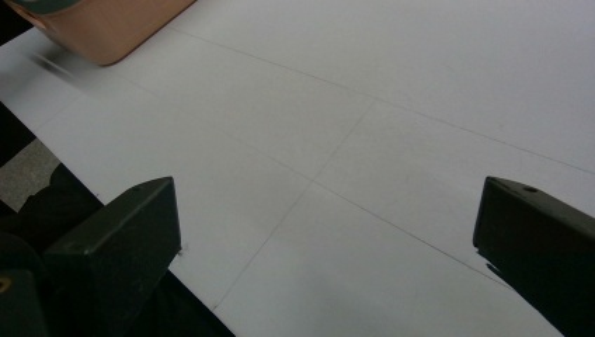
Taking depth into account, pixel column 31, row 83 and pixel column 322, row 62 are 37.3 cm apart.
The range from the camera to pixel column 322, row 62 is 29.6 cm.
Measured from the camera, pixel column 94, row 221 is 6.6 cm away.
